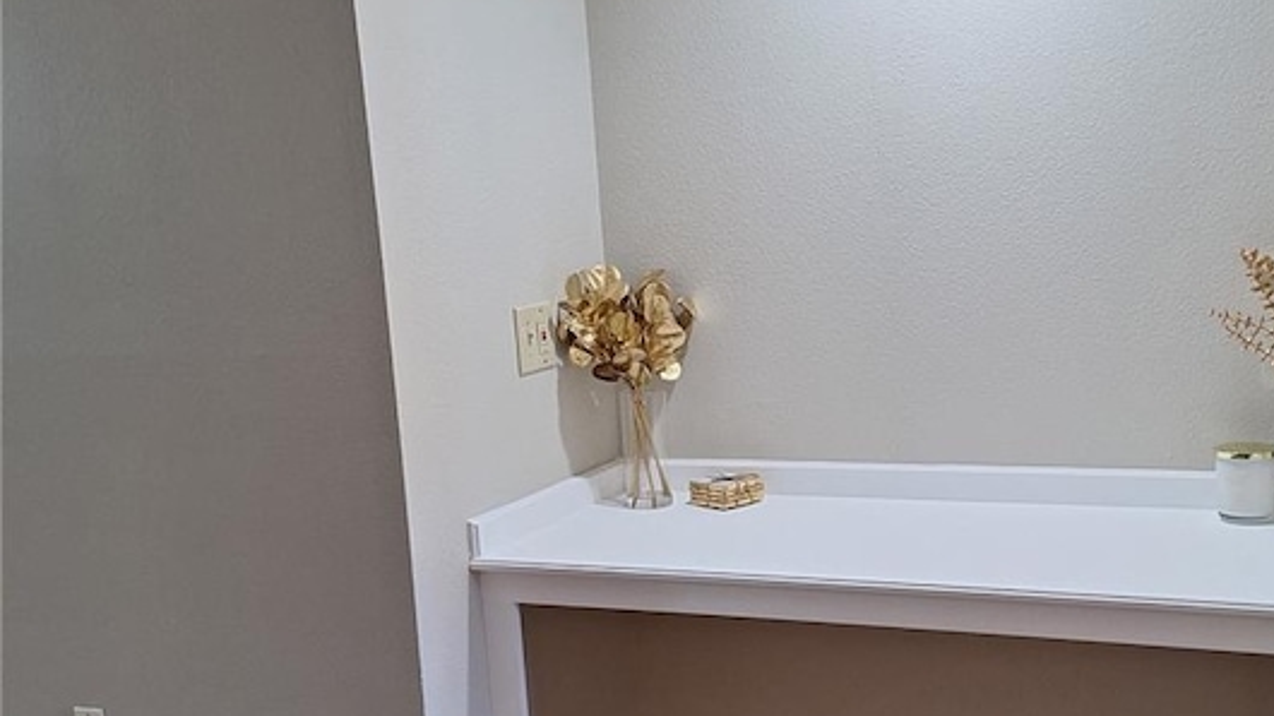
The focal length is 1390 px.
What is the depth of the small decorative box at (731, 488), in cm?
251.8
